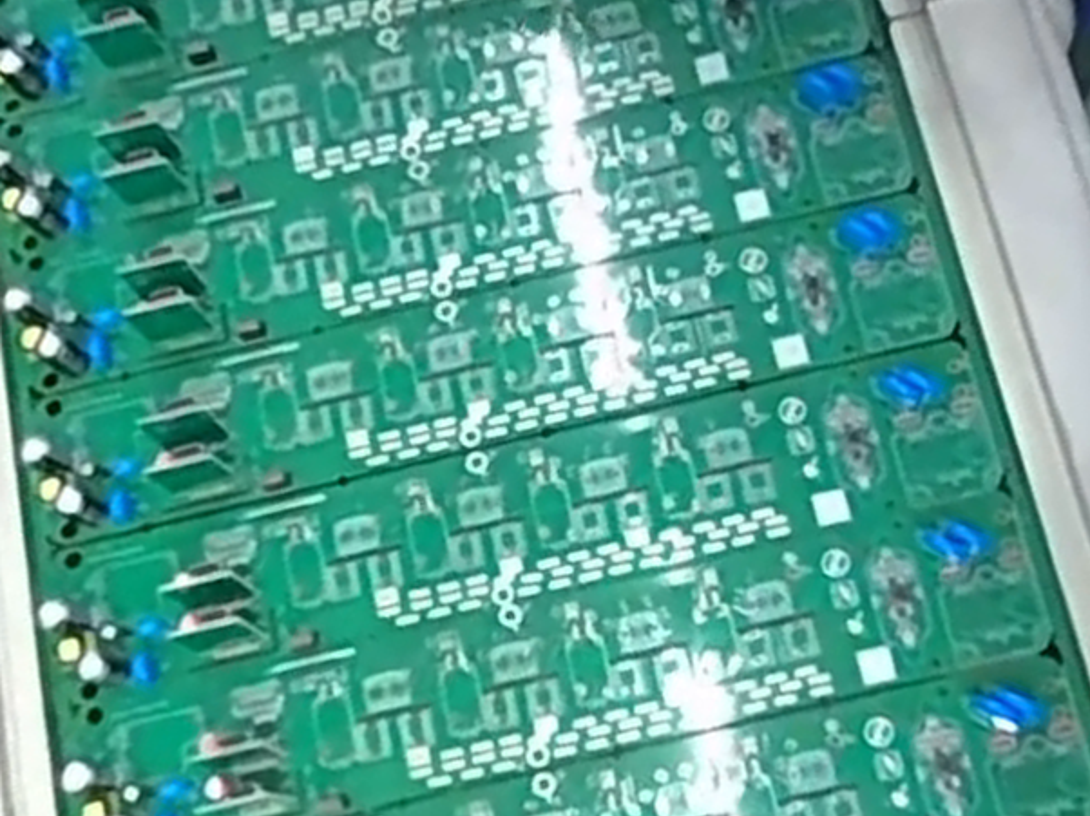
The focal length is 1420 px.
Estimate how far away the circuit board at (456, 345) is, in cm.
42.1
